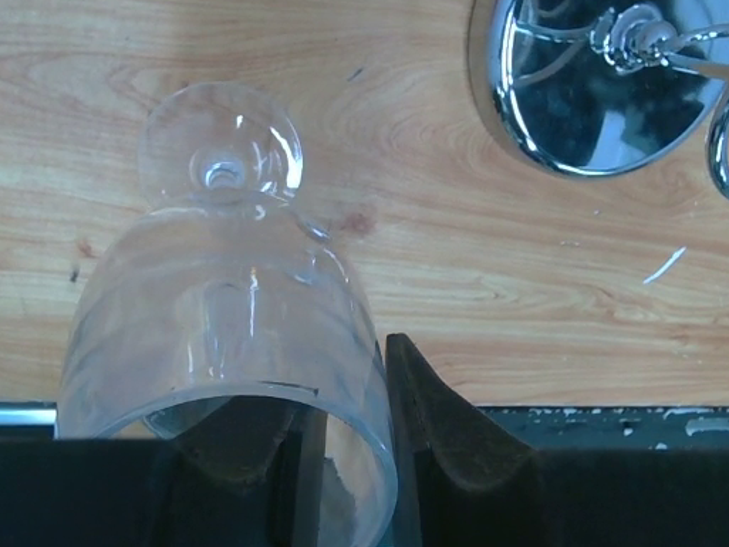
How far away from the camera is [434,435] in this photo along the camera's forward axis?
0.079m

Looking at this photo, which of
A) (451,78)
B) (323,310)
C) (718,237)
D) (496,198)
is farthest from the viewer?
(718,237)

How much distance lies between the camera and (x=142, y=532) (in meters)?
0.032

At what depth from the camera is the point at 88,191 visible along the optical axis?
0.269 meters

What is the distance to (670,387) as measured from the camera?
0.447 m

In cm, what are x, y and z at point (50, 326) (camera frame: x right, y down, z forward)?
(-15.1, 2.5, 29.3)

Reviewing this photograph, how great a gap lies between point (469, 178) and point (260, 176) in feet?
0.383

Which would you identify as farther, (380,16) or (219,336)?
(380,16)

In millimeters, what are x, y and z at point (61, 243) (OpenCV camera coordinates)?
(-138, -14, 276)

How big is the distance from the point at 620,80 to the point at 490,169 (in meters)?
0.075

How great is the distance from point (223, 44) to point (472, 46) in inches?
4.50

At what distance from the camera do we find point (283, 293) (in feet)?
0.414

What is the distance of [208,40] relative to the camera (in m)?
0.254

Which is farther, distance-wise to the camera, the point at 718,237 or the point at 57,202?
the point at 718,237

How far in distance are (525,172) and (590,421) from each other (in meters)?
0.208

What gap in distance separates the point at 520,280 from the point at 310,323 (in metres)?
0.262

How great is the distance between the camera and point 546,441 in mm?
435

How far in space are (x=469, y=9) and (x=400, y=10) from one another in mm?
34

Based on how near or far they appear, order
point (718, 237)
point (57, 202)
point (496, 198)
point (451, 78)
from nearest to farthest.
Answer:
point (57, 202) → point (451, 78) → point (496, 198) → point (718, 237)

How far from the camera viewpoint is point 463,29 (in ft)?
0.930

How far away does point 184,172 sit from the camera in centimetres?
25.5

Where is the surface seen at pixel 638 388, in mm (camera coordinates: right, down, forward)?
(195, 82, 438)

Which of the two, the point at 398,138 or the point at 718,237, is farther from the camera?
the point at 718,237
